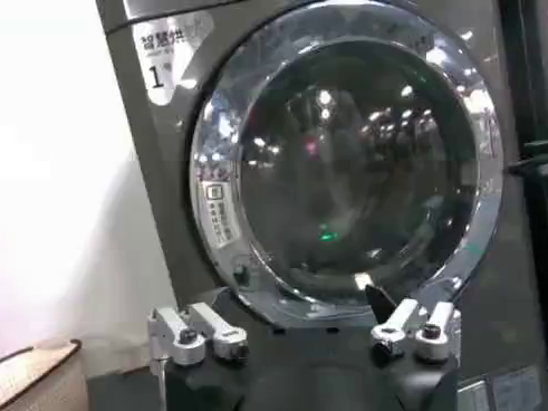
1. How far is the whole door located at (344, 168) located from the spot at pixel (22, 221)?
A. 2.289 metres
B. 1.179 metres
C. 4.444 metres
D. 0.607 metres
B
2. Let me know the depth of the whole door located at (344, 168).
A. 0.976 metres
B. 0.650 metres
B
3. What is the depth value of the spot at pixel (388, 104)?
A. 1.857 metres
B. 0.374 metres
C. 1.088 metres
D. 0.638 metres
D
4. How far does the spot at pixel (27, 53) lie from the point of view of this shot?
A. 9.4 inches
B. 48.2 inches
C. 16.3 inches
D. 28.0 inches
B
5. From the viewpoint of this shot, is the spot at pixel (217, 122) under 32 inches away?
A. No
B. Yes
B
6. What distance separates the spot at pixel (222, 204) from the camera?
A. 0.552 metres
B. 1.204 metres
A
